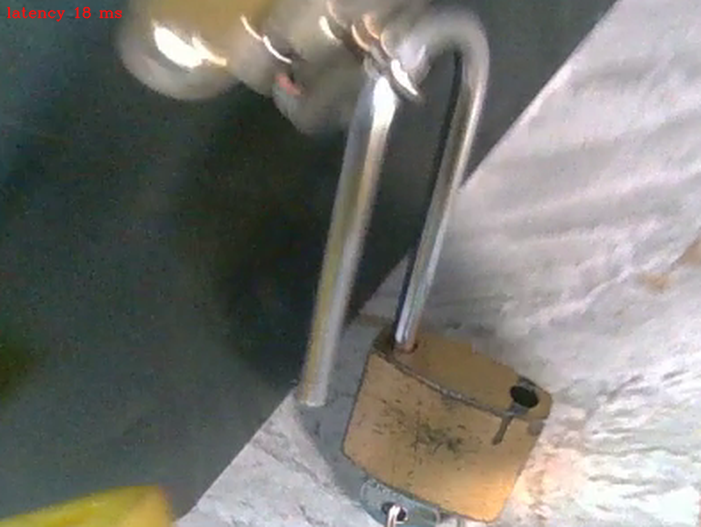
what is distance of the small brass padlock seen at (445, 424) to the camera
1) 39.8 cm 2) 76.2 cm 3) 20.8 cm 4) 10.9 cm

4

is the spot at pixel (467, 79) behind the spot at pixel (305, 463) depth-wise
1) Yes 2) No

2

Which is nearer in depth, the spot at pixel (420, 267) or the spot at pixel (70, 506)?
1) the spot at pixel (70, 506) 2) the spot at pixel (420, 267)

1

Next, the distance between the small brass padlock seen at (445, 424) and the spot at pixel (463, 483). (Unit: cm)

1.2 cm

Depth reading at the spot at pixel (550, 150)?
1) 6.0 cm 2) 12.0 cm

2

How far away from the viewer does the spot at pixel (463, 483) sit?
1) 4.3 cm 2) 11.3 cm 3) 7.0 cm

2

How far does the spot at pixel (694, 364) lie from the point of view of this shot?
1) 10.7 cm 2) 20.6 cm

1

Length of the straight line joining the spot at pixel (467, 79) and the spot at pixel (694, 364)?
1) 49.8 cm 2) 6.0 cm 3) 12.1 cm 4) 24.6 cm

2

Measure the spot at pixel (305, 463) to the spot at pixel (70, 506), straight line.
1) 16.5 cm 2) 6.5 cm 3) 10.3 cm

2

